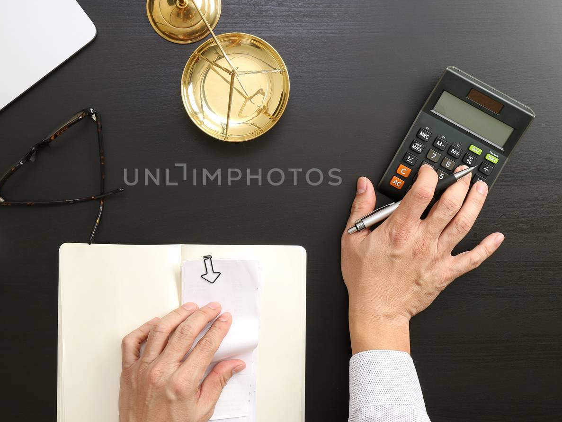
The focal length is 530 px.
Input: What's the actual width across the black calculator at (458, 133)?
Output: approx. 11.6 cm
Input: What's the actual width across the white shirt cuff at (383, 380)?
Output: approx. 6.9 cm
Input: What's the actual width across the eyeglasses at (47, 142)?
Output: approx. 11.9 cm
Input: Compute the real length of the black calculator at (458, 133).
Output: approx. 16.5 cm
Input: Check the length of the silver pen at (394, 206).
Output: approx. 14.8 cm
